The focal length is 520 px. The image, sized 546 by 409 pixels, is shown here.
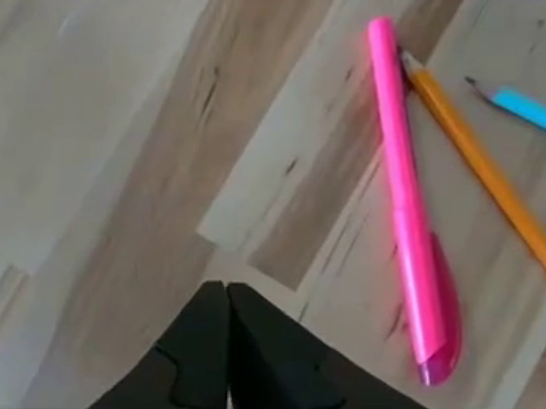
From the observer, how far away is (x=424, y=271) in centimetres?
20.3

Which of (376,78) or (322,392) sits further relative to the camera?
(376,78)

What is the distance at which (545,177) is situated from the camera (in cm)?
21.8

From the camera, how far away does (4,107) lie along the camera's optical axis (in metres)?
0.199

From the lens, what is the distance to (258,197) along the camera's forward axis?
0.672ft

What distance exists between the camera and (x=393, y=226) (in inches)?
8.19

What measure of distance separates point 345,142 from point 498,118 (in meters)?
0.060

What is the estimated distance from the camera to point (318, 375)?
0.068 m

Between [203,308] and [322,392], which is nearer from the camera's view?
[322,392]

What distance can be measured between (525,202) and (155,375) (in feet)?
0.615

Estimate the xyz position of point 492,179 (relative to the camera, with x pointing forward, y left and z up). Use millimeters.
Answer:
(213, -81, 9)

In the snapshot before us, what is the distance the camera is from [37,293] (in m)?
0.189

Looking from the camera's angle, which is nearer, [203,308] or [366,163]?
[203,308]

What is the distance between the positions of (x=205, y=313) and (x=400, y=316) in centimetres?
13.2

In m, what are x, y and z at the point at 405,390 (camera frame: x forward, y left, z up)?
(0.200, -0.048, -0.069)

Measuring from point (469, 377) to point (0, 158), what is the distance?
19.8cm

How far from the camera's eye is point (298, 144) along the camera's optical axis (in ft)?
0.688

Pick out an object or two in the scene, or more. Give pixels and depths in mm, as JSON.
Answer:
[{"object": "orange pencil", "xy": [537, 240], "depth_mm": 212}, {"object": "pink pen", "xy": [406, 202], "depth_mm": 206}]
